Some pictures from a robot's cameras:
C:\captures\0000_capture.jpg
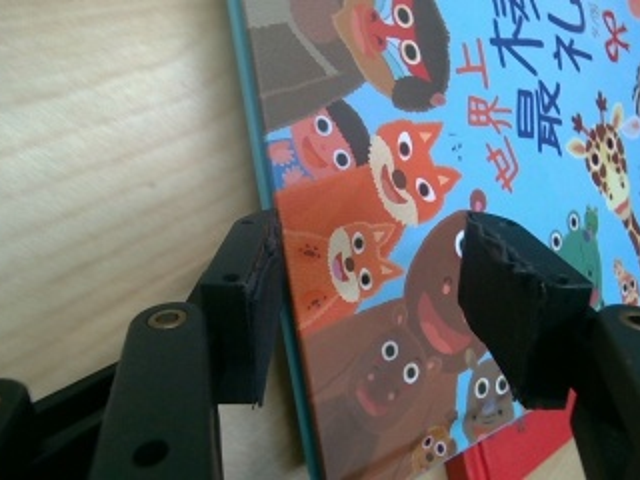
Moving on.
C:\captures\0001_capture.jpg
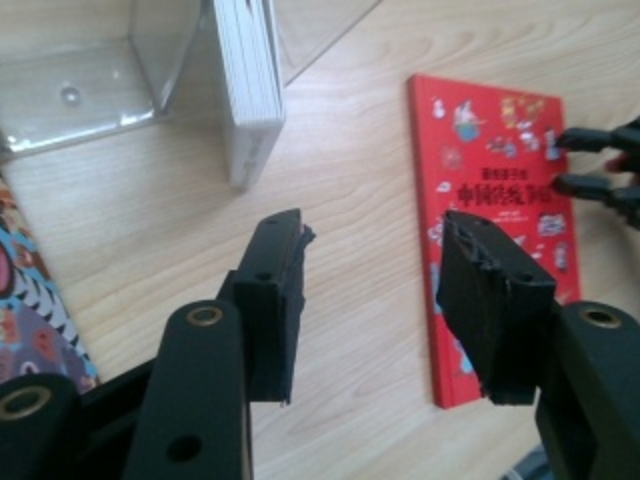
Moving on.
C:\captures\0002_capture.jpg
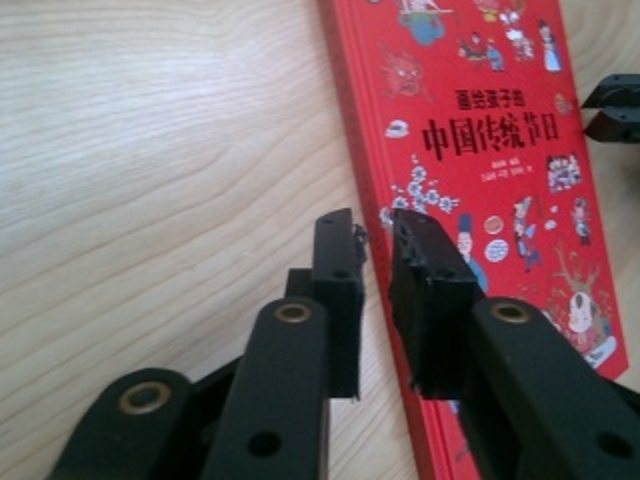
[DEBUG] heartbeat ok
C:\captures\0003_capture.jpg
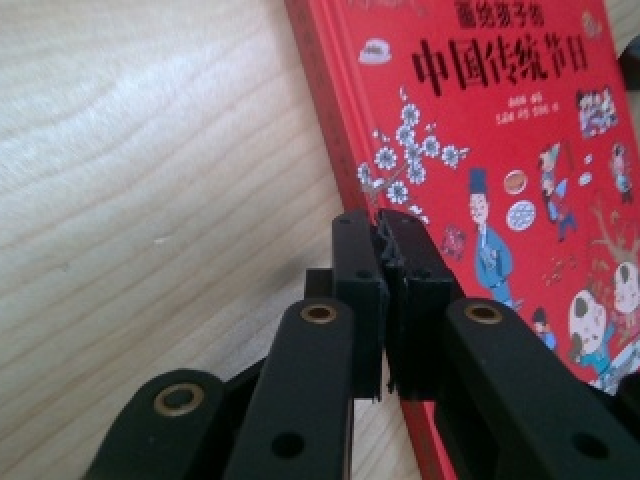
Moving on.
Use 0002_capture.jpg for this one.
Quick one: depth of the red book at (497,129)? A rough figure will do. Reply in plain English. The red book at (497,129) sits about 21 centimetres away.
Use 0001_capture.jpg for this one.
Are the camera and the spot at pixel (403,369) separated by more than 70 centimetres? No
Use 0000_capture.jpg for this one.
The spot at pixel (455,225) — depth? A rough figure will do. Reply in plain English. 14 centimetres or so.
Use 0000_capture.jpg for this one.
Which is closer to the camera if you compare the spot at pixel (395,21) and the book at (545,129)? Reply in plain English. The spot at pixel (395,21), by the look of it.
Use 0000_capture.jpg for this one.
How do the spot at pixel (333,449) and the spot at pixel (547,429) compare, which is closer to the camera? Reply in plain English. That's the spot at pixel (333,449).
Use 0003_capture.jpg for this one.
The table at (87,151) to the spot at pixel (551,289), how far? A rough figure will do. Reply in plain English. I get 15 centimetres.
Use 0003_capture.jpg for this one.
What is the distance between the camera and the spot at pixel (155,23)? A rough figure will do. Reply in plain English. Close to 10 centimetres.
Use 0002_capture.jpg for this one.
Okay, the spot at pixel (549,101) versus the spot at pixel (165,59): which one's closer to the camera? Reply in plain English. Going with the spot at pixel (165,59).
